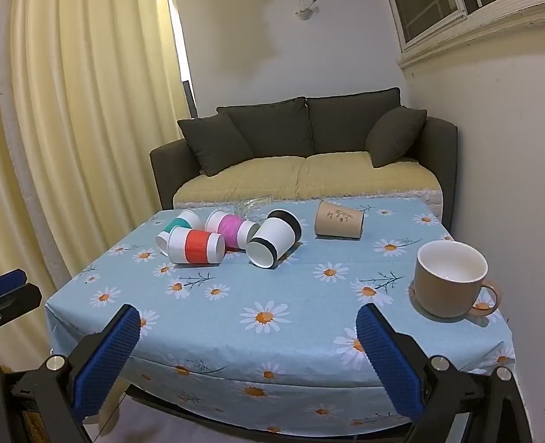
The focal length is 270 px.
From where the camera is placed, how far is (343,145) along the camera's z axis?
1382 mm

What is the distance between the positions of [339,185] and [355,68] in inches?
35.66

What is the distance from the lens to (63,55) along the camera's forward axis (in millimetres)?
704

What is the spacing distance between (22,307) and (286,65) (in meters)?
1.704

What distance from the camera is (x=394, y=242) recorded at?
0.461 meters

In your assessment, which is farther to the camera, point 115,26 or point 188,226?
point 115,26

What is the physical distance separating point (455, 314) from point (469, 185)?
2.499 ft

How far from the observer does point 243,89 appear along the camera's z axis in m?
1.580

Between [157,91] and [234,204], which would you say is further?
[157,91]

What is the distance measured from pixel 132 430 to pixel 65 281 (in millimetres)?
609

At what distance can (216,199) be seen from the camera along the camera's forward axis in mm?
1106

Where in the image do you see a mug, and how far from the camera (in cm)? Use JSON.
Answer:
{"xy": [451, 279], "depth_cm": 26.4}

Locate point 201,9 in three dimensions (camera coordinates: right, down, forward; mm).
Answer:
(-435, -1469, 1372)

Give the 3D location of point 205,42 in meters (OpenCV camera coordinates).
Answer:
(-0.422, -1.223, 1.485)

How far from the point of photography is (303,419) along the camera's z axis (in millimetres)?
317

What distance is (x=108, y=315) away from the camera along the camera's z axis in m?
0.357

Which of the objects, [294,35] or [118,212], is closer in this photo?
[118,212]

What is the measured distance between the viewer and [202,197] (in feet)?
3.669
